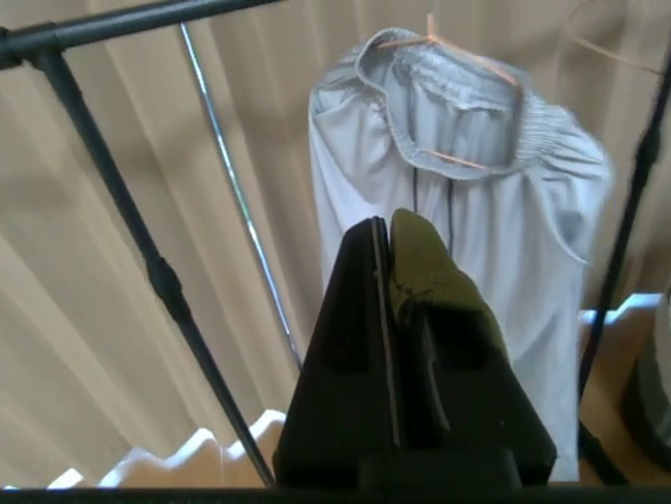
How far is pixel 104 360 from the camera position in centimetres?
97.9

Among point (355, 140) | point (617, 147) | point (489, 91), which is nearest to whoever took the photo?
point (489, 91)

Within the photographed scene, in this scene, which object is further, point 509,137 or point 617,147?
point 617,147

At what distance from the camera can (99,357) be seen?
967 mm

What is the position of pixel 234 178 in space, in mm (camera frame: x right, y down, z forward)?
(-177, -129, 811)

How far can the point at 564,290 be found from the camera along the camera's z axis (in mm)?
516

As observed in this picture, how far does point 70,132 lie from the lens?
0.707 meters

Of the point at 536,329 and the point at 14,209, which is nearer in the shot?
the point at 536,329

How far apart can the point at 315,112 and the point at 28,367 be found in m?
0.845

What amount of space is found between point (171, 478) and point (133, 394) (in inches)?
13.07

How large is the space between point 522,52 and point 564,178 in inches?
17.91

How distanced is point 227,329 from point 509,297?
2.305ft

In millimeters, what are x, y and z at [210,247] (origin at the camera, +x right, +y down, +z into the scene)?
(-250, -10, 929)

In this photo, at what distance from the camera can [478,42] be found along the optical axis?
77.9cm

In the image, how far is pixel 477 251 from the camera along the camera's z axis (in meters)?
0.608

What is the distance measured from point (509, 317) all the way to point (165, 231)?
0.630 meters

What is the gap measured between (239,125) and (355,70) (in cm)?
26.2

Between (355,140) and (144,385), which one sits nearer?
(355,140)

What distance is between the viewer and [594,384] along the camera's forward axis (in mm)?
1247

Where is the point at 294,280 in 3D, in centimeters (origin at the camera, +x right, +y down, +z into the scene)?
(-8.9, 6.2, 100.3)

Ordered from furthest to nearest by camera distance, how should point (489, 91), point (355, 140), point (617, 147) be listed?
point (617, 147) → point (355, 140) → point (489, 91)

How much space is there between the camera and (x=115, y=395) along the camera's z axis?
107.2 cm

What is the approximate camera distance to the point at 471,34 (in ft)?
2.518
